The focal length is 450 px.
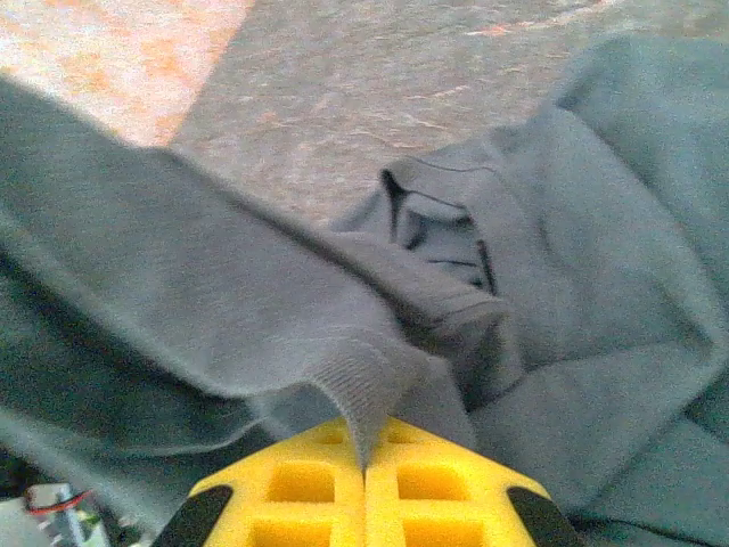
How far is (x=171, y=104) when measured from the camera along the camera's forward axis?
62.8 cm

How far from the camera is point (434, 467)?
7.1 centimetres

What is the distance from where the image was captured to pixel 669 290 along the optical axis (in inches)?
6.70

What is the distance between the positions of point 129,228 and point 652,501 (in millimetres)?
188

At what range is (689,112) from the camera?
7.04 inches

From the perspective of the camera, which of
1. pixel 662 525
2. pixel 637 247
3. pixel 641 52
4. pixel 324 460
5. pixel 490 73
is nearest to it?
pixel 324 460

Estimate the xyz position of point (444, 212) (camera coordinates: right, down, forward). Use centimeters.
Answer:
(4.6, -3.5, 26.9)

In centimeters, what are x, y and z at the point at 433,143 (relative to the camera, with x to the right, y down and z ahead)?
(4.7, -9.2, 32.4)

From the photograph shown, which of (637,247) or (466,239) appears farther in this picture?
(466,239)

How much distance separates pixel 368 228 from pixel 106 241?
239mm

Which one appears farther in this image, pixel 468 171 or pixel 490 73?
pixel 490 73

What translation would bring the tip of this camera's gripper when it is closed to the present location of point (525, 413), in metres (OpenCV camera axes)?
(0.063, 0.022, 0.085)

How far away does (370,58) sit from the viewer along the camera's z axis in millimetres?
395

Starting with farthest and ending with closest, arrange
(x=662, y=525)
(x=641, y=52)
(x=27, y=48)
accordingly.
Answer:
1. (x=27, y=48)
2. (x=641, y=52)
3. (x=662, y=525)

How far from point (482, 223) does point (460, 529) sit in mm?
191

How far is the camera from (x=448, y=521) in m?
0.06

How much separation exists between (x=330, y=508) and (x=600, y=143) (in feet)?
0.66

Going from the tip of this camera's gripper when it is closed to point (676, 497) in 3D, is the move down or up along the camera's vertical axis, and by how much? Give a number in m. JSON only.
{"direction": "down", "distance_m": 0.045}

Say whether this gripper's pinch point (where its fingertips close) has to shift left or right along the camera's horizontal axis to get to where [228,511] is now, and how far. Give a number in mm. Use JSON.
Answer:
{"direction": "left", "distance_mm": 19}

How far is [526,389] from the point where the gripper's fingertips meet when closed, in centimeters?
11.3

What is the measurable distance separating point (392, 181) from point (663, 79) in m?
0.15

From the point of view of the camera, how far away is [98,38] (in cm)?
54.3

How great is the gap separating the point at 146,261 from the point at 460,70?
0.30 meters

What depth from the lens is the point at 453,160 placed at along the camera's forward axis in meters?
0.29

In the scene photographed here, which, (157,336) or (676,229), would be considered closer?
(157,336)

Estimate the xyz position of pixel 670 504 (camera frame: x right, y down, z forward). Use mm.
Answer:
(106, 82, 155)

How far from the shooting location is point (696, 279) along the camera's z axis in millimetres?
164
